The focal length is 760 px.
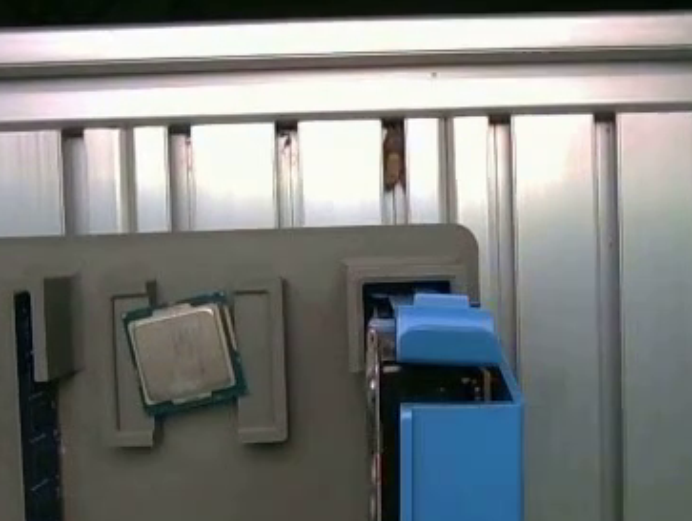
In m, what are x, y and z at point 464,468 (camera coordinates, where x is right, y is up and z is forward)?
(0.020, -0.034, 0.123)

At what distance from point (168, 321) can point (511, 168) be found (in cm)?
13.7

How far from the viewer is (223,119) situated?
28.6 centimetres

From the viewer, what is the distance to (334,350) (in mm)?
275

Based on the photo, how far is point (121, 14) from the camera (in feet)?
3.48

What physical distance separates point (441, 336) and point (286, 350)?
0.15 m

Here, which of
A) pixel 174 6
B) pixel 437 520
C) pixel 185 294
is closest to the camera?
pixel 437 520

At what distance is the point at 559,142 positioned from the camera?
28.2 centimetres

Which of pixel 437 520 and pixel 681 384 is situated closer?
pixel 437 520

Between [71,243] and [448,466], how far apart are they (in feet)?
0.65

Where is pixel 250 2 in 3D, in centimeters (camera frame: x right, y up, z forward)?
(-12.9, 35.3, 105.2)

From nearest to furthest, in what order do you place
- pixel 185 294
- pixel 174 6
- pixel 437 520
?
1. pixel 437 520
2. pixel 185 294
3. pixel 174 6

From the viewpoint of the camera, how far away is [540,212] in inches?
11.10

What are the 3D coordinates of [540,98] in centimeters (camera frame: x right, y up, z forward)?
(7.3, 6.1, 28.1)

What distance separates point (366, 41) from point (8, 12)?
0.95 metres

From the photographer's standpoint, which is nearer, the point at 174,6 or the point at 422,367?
the point at 422,367

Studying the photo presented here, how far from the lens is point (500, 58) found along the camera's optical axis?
282 millimetres

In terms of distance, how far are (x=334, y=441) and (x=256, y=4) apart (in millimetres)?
889

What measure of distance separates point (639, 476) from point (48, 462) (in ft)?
0.72

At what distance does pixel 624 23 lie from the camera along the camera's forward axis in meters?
0.28

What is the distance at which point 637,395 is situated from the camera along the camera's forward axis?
0.919 feet

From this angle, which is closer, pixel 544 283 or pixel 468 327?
pixel 468 327

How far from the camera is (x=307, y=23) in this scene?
0.28 meters
